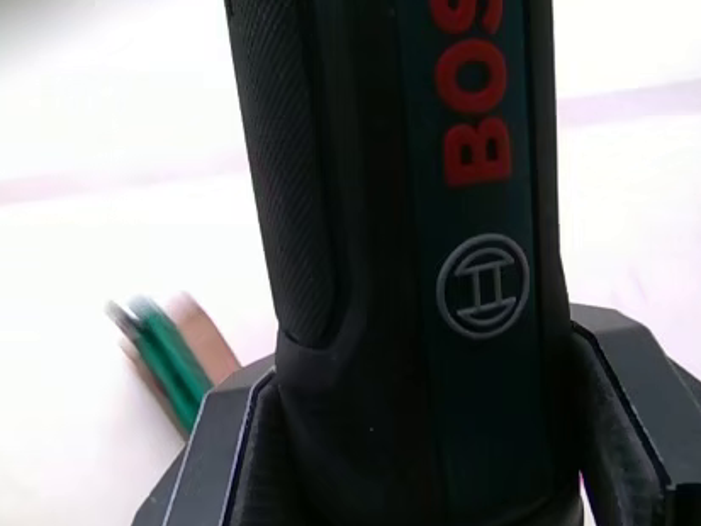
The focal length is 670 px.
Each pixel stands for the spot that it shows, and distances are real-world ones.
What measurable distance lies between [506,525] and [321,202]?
1.64 inches

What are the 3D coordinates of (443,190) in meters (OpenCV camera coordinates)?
(0.009, -0.007, 0.062)

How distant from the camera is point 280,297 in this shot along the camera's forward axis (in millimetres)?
72

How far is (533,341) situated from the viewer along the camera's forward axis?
0.070 meters

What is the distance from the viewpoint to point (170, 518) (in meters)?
0.063

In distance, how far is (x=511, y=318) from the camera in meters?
0.067

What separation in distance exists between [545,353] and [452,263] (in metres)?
0.017

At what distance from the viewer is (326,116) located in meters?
0.061

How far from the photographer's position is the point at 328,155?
0.062m

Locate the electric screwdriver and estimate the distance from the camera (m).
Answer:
(409, 236), 0.062 m

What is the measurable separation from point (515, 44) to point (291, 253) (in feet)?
0.095

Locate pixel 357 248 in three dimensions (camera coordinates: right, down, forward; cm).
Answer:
(0.1, -0.1, 6.3)

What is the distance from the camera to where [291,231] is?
6.7cm

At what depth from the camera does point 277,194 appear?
2.62 inches

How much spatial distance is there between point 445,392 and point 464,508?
1.4 cm
